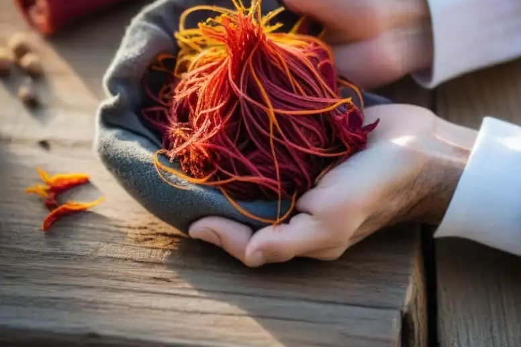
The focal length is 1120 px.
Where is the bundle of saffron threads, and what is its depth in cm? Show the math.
Location: (254, 109)
Edge pixels: (163, 55), (338, 162)
Size in the image = √((338 − 163)² + (162 − 55)²) = 205 px
True size ≈ 11.8 cm
Distance from the camera = focal length × true size / size in the image = 1120 × 11.8 / 205 = 64.5 cm
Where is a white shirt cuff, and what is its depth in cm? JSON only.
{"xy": [495, 3], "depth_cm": 77.7}
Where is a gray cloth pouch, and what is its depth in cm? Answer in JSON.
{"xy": [142, 140], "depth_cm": 66.5}
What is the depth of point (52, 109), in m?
0.77
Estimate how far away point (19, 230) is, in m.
0.68
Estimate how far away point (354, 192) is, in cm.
62.6
